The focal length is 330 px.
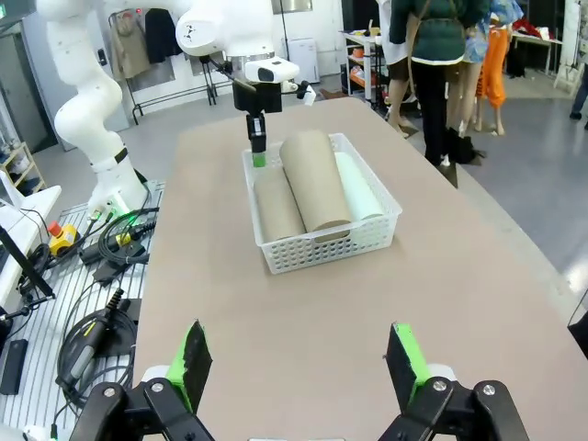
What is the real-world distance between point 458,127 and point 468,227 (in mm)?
2026

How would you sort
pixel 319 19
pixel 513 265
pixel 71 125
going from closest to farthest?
pixel 513 265 < pixel 71 125 < pixel 319 19

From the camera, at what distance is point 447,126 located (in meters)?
2.202

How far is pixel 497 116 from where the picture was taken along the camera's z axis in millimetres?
2413

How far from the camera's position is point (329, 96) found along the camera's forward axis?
130.49 inches

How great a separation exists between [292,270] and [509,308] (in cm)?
32.5

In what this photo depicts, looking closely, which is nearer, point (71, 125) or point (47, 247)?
point (71, 125)

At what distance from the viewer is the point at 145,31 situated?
3081 millimetres

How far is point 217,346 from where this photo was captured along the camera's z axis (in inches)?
16.14

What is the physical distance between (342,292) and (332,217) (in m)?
0.107

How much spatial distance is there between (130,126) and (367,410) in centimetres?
418.4

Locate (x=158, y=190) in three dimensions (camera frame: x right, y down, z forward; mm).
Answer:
(-432, -130, 983)

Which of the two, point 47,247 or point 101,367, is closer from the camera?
point 101,367

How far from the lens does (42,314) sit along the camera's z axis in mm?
659

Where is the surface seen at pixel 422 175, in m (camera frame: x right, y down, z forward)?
(0.259, -0.114, 0.641)

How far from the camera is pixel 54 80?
2847 mm

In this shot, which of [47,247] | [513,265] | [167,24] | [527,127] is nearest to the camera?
[513,265]

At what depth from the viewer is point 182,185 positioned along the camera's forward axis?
28.63 inches

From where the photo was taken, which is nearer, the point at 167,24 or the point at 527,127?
the point at 527,127

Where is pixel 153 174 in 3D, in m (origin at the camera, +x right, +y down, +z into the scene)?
(-1.172, -0.477, 2.554)

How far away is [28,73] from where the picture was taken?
3274 millimetres

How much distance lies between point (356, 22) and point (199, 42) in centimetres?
391.8

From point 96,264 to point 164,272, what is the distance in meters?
0.393
